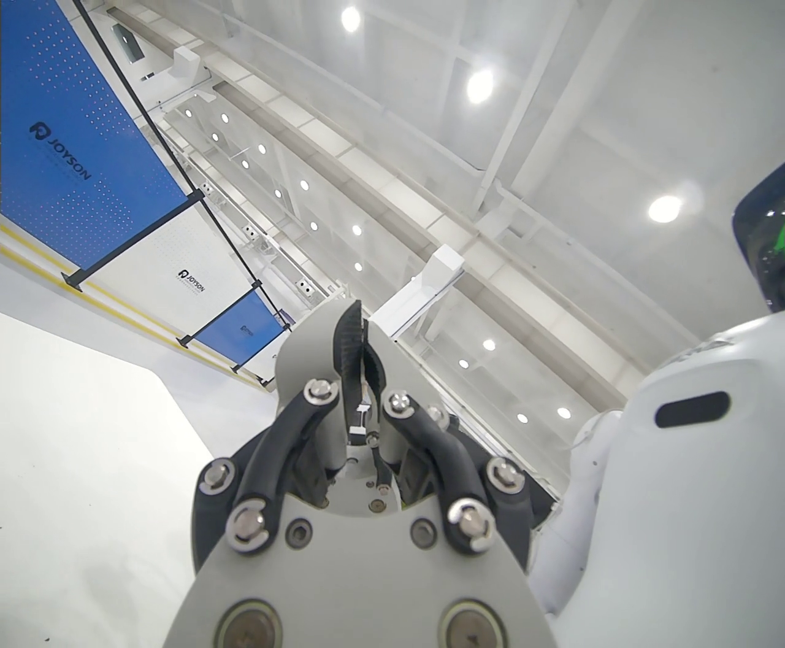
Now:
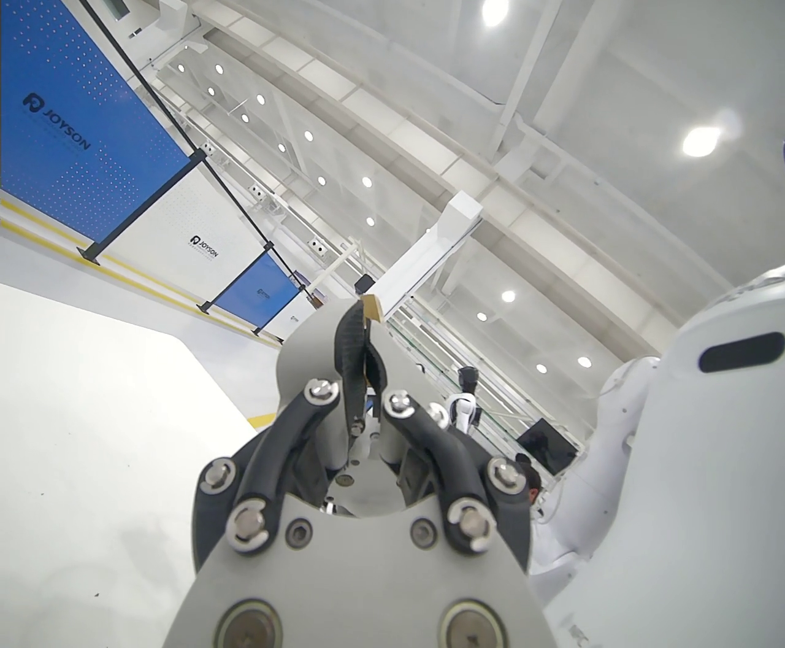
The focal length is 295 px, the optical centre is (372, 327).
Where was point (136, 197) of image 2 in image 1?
[129, 229]
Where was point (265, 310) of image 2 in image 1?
[246, 347]
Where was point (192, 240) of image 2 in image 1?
[180, 274]
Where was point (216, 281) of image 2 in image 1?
[199, 316]
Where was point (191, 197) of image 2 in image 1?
[184, 232]
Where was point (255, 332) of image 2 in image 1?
[234, 370]
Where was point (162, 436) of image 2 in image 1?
[128, 476]
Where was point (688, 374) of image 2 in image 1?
[646, 429]
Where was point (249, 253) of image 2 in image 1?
[236, 290]
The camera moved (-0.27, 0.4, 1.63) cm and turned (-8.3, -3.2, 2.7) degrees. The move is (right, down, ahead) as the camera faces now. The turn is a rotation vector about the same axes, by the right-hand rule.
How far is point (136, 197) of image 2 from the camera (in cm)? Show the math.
Same point in image 1: (129, 229)
Lens distortion: too large to triangulate
Depth by eye ~ 197.1 cm
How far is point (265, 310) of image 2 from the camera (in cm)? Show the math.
Same point in image 1: (246, 347)
Lens distortion: small
Corrected for the turn = (246, 347) rotated by (8.3, 3.2, -2.7) degrees = (265, 310)
Parallax in x = 265 - 265 = 0 px, too small to triangulate
Depth by eye ~ 449.9 cm
